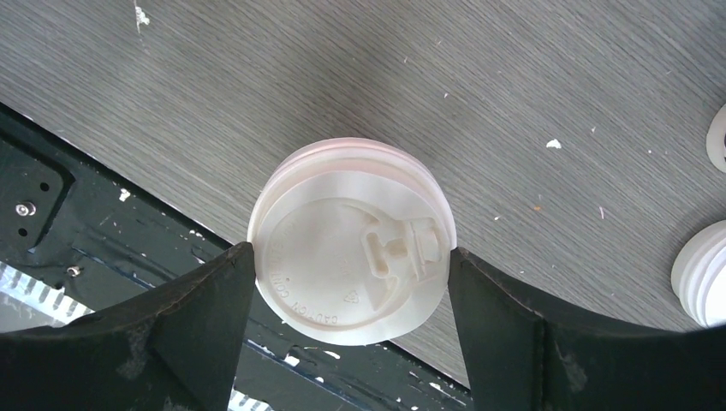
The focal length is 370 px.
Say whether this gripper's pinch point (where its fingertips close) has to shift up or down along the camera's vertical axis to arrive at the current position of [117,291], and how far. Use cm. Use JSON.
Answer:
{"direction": "down", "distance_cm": 4.3}

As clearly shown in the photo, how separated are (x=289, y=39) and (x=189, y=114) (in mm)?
83

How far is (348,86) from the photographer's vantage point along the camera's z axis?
241 mm

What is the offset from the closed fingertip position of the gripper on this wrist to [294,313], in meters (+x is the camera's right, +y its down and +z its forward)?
(-0.024, 0.025, 0.004)

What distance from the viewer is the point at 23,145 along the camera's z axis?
24.6 cm

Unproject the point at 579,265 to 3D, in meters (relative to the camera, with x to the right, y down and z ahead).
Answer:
(0.168, 0.042, 0.280)

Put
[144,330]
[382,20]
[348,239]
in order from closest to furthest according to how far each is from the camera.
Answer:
1. [144,330]
2. [348,239]
3. [382,20]

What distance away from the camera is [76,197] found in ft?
0.849

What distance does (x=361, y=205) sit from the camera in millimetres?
138

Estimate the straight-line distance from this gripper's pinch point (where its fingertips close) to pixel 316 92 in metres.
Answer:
0.135

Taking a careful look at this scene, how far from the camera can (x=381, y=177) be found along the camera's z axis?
0.440 feet

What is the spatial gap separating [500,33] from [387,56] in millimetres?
72

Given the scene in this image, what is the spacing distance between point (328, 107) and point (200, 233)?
13.0cm

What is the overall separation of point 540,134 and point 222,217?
9.05 inches

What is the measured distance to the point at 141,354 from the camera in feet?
0.231

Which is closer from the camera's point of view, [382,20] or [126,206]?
[382,20]

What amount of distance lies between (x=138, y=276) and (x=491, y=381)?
0.881ft

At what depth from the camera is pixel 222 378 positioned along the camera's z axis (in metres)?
0.113

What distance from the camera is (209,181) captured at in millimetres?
258

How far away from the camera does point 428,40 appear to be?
0.233 m

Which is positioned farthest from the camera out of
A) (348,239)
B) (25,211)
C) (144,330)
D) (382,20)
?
(25,211)

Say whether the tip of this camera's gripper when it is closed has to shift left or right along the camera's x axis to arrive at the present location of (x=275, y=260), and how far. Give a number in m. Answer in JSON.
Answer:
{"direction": "left", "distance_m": 0.030}

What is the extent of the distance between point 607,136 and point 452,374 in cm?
21.7

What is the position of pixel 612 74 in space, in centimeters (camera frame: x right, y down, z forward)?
(16.6, -8.9, 24.0)

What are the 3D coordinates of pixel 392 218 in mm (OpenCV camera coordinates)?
(13, 3, 140)

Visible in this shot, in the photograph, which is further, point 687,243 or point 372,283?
point 687,243

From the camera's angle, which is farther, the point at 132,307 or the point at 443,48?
the point at 443,48
